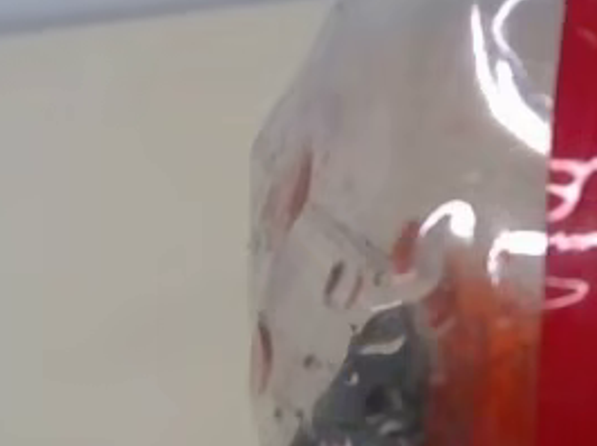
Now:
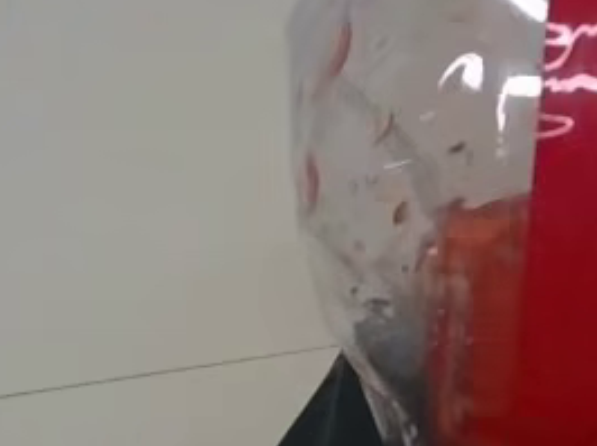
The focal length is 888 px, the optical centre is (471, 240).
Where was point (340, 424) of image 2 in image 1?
on the gripper
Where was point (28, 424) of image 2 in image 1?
out of view
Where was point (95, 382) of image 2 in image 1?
out of view
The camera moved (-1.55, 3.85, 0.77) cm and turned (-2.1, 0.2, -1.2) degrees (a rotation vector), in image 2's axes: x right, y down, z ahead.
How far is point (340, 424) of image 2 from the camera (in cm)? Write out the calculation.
Same point in image 1: it moves with the camera, so can't triangulate
Depth: about 7.0 cm
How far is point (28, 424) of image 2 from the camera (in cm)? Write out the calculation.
Same point in image 1: out of view, so can't triangulate
Depth: about 19.1 cm
